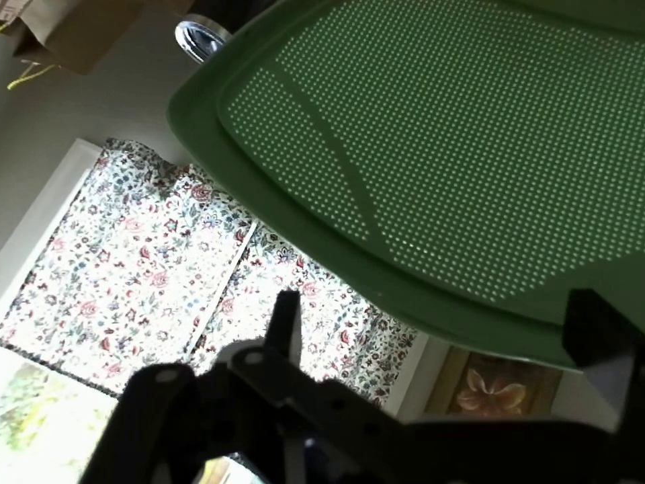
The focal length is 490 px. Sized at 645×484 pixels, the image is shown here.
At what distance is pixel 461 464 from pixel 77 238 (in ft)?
5.342

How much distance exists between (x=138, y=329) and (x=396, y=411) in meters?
0.800

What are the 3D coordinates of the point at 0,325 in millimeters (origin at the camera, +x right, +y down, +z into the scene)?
(-928, 240, 1465)

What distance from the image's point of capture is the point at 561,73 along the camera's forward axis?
9.01 inches

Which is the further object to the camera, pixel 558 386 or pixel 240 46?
pixel 558 386

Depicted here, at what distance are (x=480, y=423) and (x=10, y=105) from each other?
191.9 cm

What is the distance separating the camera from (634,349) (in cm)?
12.1

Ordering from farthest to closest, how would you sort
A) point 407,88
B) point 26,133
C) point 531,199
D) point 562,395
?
point 26,133, point 562,395, point 407,88, point 531,199

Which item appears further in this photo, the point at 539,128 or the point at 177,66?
the point at 177,66

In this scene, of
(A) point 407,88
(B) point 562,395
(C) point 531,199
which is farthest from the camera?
(B) point 562,395

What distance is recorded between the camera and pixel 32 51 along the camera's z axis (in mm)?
1323

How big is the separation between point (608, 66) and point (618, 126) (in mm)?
35

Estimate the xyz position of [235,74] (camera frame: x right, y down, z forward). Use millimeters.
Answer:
(-39, -76, 226)

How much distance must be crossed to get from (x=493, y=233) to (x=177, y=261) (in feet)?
4.630

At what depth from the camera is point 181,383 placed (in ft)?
0.345

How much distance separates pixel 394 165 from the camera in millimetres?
208

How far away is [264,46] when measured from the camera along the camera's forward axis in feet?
0.766

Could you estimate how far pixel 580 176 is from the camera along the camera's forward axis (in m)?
0.206

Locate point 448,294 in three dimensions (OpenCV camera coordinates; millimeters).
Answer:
(47, 20, 183)

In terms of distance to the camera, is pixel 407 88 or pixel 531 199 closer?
pixel 531 199

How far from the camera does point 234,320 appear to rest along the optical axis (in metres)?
1.487

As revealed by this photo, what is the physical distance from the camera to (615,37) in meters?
0.238

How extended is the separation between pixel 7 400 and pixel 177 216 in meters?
0.736
